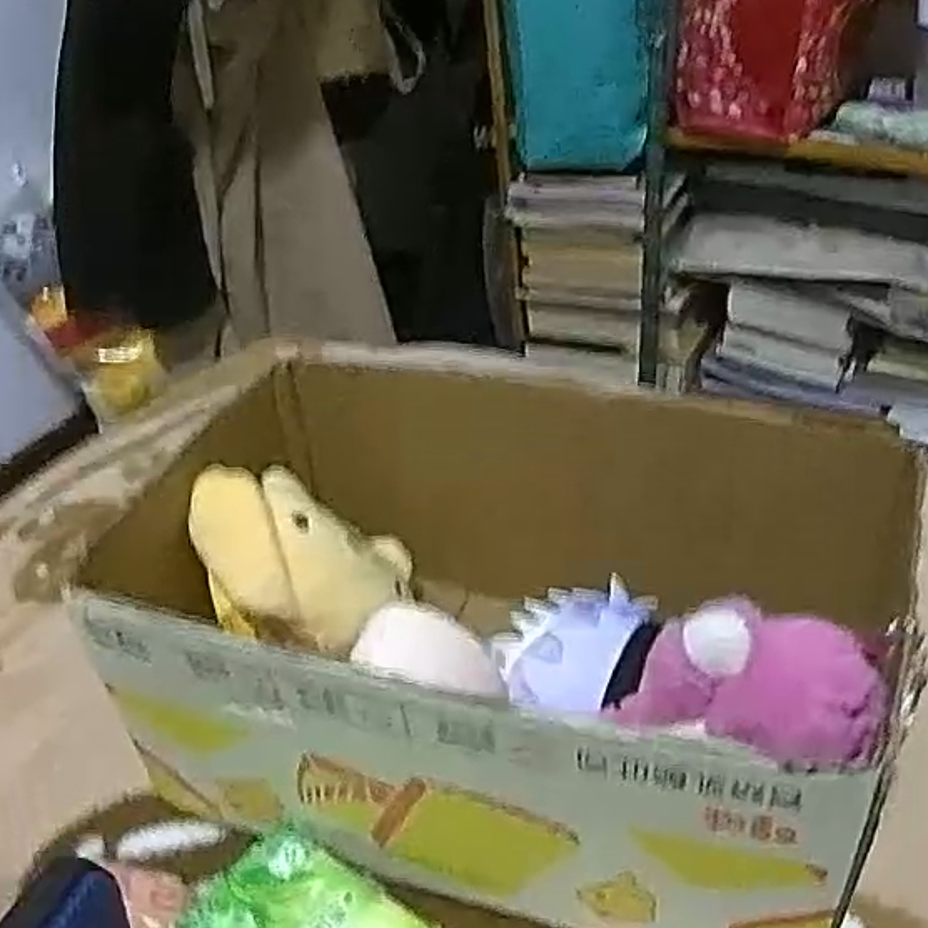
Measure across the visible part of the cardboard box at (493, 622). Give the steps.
Actual span ≈ 18.0 cm
Edge pixels: (446, 891), (537, 375)
Apparent span = √((537 - 446)² + (891 - 375)²) = 524 px
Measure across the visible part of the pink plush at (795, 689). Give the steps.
Actual span ≈ 6.5 cm
Edge pixels: (649, 654), (887, 711)
Apparent span = √((887 - 649)² + (711 - 654)²) = 245 px
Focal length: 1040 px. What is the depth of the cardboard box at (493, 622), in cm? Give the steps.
Distance from the camera = focal length · actual span / apparent span = 1040 · 18.0 / 524 = 35.7 cm
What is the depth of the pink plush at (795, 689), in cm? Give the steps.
Distance from the camera = focal length · actual span / apparent span = 1040 · 6.5 / 245 = 27.6 cm
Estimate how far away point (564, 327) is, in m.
1.229
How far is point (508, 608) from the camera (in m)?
0.434
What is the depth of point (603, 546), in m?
0.400
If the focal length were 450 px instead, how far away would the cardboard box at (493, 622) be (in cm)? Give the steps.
Distance from the camera = focal length · actual span / apparent span = 450 · 18.0 / 524 = 15.5 cm
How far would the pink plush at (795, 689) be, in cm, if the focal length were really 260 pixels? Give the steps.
Distance from the camera = focal length · actual span / apparent span = 260 · 6.5 / 245 = 6.9 cm
